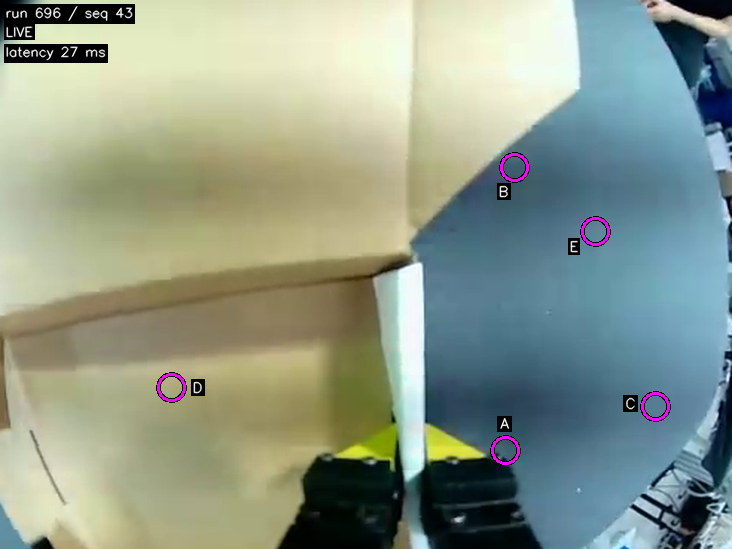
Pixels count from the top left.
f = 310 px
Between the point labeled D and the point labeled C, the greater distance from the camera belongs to the point labeled C.
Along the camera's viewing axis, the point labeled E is 12.3 centimeters out.
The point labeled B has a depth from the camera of 11.3 centimeters.
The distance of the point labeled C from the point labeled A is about 15.5 centimeters.
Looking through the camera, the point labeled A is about 11.1 centimeters away.
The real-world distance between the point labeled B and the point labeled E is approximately 5.7 centimeters.
